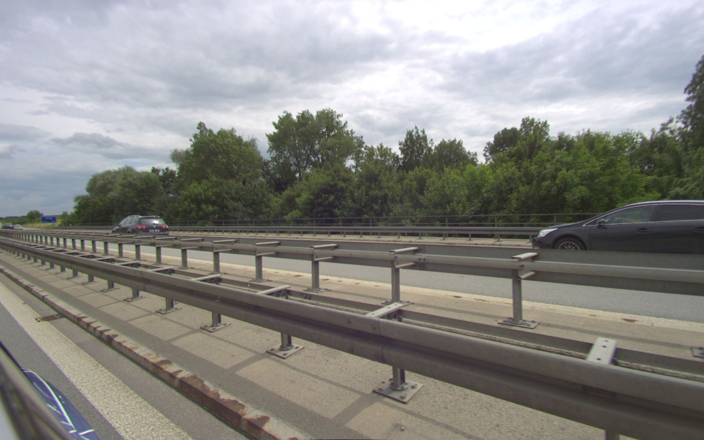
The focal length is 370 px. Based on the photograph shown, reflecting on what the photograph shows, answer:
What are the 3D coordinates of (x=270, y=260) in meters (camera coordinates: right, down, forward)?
(-1.95, 1.04, 9.34)

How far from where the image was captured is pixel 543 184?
2491 cm

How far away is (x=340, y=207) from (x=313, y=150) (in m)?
42.6

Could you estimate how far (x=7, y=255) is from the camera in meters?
15.8

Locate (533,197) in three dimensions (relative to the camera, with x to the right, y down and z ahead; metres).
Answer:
(12.65, -1.38, 24.72)

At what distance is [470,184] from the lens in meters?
31.5

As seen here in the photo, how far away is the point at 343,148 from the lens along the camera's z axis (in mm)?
72752

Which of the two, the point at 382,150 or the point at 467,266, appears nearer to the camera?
the point at 467,266

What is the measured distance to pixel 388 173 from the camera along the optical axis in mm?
38488

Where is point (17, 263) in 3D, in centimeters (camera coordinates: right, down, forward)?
(-1130, 150, 1254)

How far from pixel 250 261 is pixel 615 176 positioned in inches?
960

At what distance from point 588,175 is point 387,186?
15.0 m

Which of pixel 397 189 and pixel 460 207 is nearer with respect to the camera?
pixel 460 207

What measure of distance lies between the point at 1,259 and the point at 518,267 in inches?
749

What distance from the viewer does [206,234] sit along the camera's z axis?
25.5 feet

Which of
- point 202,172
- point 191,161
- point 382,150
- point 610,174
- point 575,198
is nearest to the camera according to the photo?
point 575,198

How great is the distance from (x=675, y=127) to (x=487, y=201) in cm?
2946

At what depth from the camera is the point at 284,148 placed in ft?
241

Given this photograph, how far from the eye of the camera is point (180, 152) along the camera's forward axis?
74.7 meters

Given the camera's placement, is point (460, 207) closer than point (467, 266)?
No

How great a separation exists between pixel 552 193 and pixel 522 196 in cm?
198

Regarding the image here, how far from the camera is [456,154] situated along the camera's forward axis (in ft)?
225

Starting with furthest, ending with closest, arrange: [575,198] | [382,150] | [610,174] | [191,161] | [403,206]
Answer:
[191,161] → [382,150] → [403,206] → [610,174] → [575,198]
